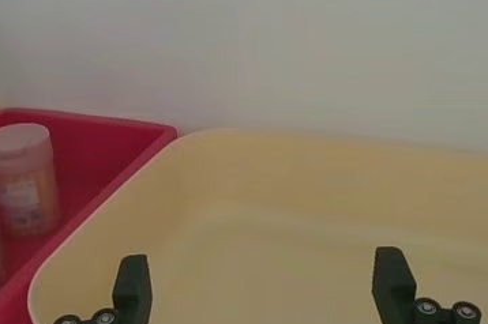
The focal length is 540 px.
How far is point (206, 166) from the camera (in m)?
0.432
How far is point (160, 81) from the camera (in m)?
0.454
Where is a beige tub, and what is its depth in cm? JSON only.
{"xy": [261, 226], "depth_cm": 43.5}
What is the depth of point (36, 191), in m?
0.407
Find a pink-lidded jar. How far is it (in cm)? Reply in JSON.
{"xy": [18, 154], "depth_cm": 39.0}
